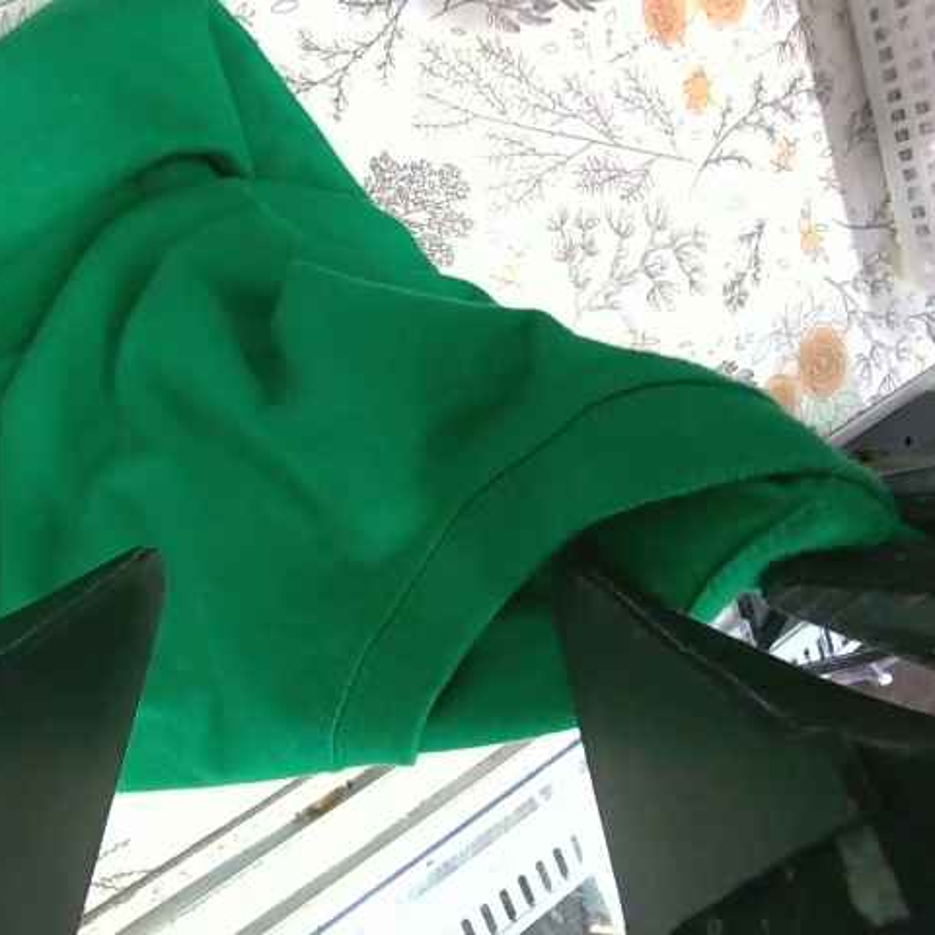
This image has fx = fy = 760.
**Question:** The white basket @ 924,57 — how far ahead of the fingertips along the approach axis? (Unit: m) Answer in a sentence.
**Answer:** Along the tool axis, the white basket @ 924,57 sits beyond the tool tip by 0.326 m.

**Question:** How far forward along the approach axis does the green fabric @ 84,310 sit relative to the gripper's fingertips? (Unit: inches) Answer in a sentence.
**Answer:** To be level with the green fabric @ 84,310, the gripper must still advance 3.8 in.

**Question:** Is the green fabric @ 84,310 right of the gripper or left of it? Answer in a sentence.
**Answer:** Measured against the claw, the green fabric @ 84,310 lies left.

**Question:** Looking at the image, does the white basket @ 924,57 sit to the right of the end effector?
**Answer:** Yes.

